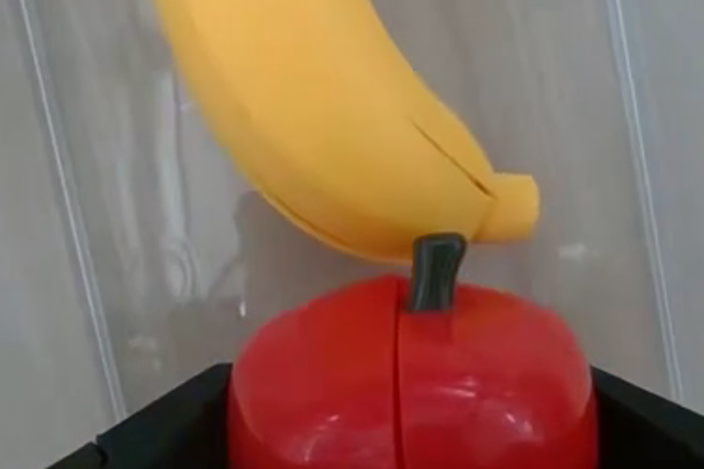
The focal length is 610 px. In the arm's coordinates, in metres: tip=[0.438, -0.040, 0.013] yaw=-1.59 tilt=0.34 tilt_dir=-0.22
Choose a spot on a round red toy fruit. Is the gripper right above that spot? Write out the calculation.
Round red toy fruit: at (413, 419)
Where the gripper would land: (413, 399)
Error right in the image ≈ -0.006 m
Error up in the image ≈ 0.005 m, ignoring height (the point only appears below the landing spot because of the viewpoint)
Image right, in the arm's axes = (cos(yaw), sin(yaw)) = (cos(-1.59), sin(-1.59)) = (-0.019, -1.000)
Image up, in the arm's axes = (-sin(yaw), cos(yaw)) = (1.000, -0.019)
Move = error right × image right + error up × image up = -0.006 × (-0.019, -1.000) + 0.005 × (1.000, -0.019) = (0.005, 0.006) m
Target = tip + move = (0.438, -0.040) + (0.005, 0.006) = (0.443, -0.034) m
Length of the move = √(0.005² + 0.006²) = 0.008 m
Lined up (within 0.02 m)? 0.008 < 0.02, so yes
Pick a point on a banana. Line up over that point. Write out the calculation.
Banana: at (359, 156)
Where the gripper would land: (413, 399)
Error right in the image ≈ -0.012 m
Error up in the image ≈ 0.038 m
Image right, in the arm's axes = (cos(yaw), sin(yaw)) = (cos(-1.59), sin(-1.59)) = (-0.019, -1.000)
Image up, in the arm's axes = (-sin(yaw), cos(yaw)) = (1.000, -0.019)
Move = error right × image right + error up × image up = -0.012 × (-0.019, -1.000) + 0.038 × (1.000, -0.019) = (0.038, 0.011) m
Target = tip + move = (0.438, -0.040) + (0.038, 0.011) = (0.476, -0.029) m
Length of the move = √(0.038² + 0.011²) = 0.040 m
Lined up already (within 0.02 m)? 0.040 ≥ 0.02, so no
